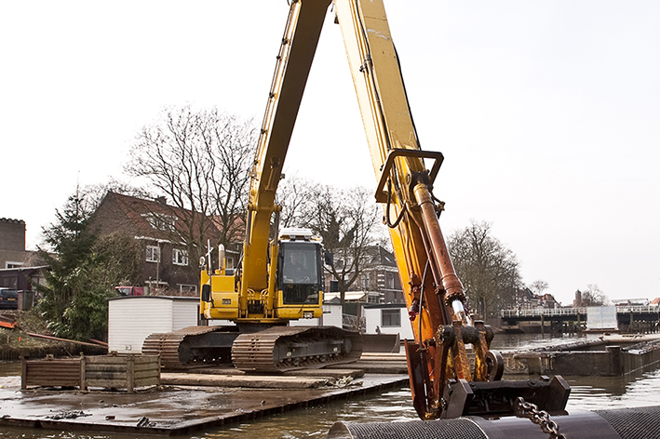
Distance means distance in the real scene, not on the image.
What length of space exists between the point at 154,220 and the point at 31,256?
30856 millimetres

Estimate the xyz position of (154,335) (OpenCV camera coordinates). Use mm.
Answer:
(-4149, 2801, 19348)

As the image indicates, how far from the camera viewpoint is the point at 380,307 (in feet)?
151

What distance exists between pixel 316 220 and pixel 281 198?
295 cm

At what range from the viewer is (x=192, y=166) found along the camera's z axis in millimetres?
45965

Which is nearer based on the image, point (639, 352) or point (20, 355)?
point (639, 352)

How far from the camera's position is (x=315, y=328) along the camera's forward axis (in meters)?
18.7

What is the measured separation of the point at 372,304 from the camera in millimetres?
50660

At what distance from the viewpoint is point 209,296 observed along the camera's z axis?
1878cm

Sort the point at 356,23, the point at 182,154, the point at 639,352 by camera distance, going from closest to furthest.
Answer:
the point at 356,23, the point at 639,352, the point at 182,154

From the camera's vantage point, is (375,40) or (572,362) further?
(572,362)

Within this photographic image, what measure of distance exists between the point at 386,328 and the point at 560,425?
1660 inches

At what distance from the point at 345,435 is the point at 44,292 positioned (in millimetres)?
33825

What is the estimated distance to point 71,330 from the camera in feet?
110

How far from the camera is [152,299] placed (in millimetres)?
29720

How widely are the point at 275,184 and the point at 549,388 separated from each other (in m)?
11.3

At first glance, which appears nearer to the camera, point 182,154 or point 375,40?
point 375,40

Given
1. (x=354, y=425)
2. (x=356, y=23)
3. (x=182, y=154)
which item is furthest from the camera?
(x=182, y=154)

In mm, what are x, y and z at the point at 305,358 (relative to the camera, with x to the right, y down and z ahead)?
(-564, 3423, 19347)

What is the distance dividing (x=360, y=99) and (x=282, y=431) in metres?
4.42

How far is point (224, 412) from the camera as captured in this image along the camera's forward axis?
11.3m

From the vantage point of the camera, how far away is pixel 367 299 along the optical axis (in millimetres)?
71937

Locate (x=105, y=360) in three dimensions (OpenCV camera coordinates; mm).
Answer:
(-4008, 2575, 14701)
